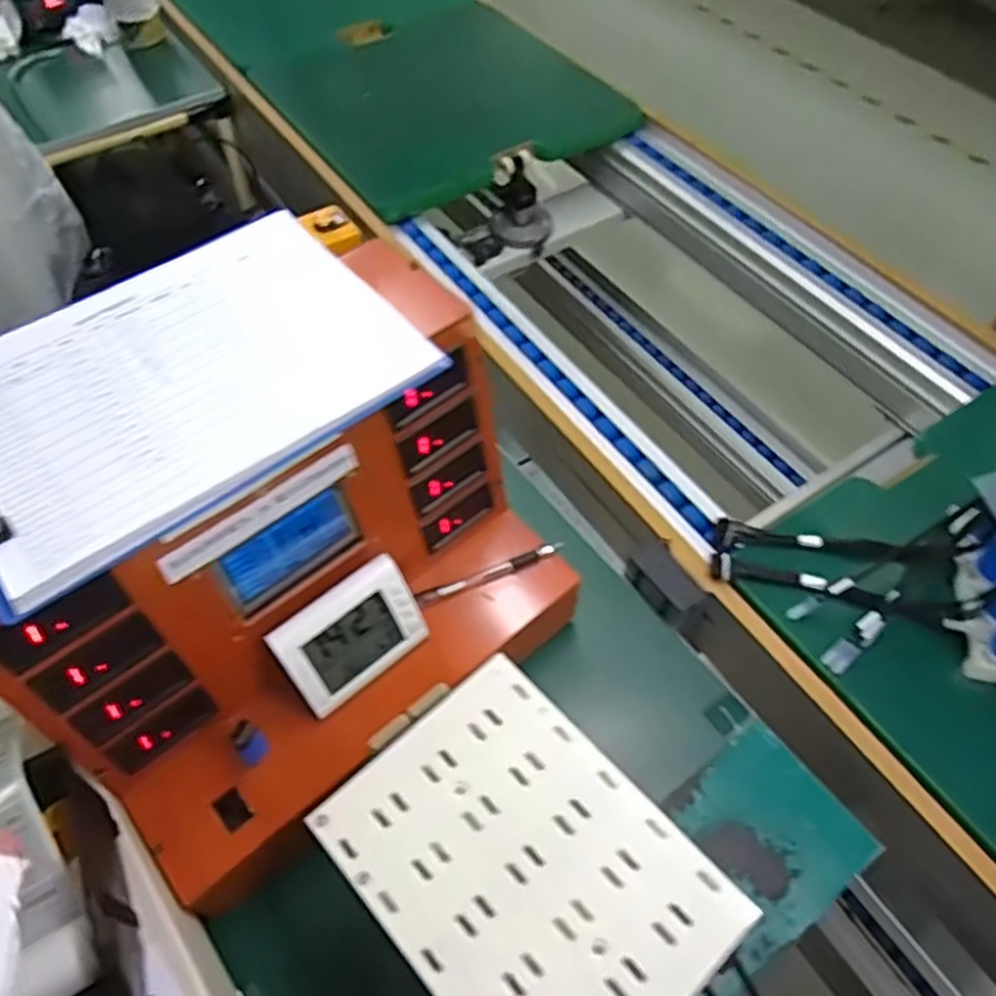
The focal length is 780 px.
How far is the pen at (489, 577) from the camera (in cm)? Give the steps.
Edges: (418, 602), (562, 546)
True size across the view ≈ 14.0 cm
Size in pixels = √((562 - 418)² + (602 - 546)²) = 155 px
Depth = focal length × true size / size in pixels = 780 × 14.0 / 155 = 70.5 cm
